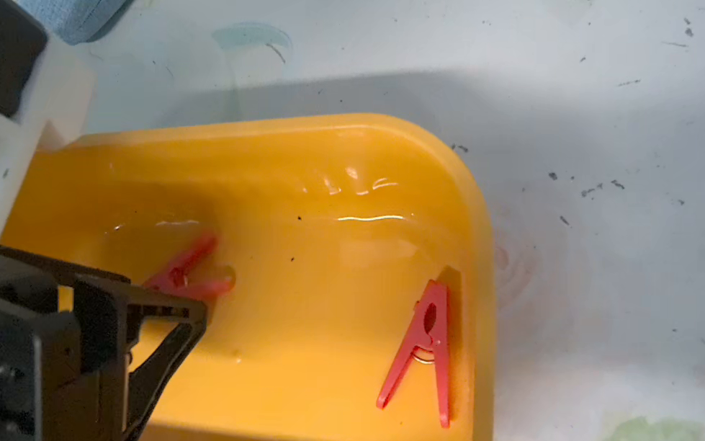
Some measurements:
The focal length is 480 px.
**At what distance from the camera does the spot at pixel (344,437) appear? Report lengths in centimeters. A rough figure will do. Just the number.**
21

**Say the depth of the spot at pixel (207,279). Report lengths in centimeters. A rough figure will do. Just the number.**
25

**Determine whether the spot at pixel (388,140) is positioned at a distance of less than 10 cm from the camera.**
Nope.

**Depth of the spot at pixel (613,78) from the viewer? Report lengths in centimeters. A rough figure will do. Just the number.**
23

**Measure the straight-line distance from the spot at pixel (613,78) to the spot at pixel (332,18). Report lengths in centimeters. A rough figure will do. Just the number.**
15

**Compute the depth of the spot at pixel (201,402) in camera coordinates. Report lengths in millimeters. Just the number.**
236

